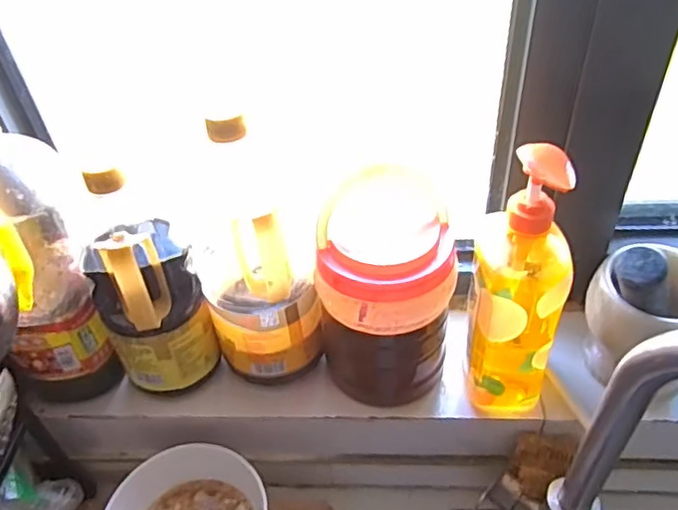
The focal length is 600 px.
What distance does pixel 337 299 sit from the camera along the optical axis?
50.9 cm

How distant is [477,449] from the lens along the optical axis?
0.609 m

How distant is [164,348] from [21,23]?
14.32 inches

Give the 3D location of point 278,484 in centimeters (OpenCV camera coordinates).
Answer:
(-6.7, 25.2, 65.9)

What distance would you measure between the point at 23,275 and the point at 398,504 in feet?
1.442

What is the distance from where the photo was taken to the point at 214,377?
2.052ft

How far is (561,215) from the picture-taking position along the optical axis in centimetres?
58.8

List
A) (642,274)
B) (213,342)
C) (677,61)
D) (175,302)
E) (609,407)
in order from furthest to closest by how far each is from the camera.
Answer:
1. (677,61)
2. (213,342)
3. (175,302)
4. (642,274)
5. (609,407)

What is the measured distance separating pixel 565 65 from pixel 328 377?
370 millimetres

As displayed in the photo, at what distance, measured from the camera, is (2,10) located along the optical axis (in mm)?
604

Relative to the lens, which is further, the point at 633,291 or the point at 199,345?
the point at 199,345

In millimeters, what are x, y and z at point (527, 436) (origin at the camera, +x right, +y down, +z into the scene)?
(182, 176, 578)

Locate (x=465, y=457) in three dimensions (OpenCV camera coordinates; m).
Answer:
(0.131, 0.210, 0.617)

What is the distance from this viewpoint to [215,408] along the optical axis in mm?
610

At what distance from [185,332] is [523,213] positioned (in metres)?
0.321

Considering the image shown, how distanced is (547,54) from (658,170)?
3.113 ft

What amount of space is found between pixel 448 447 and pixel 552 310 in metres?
0.212

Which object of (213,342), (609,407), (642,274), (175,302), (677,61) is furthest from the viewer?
(677,61)

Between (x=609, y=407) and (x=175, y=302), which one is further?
(x=175, y=302)

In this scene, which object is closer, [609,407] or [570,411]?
[609,407]

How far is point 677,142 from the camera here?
123.9cm

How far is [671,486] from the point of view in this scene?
0.620 m

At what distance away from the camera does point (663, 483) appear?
2.035ft
